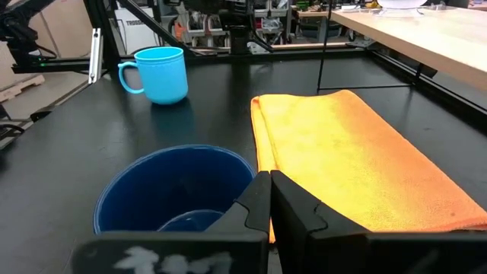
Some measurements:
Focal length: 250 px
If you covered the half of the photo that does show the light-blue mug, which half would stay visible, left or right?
right
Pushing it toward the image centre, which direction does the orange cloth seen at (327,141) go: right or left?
left
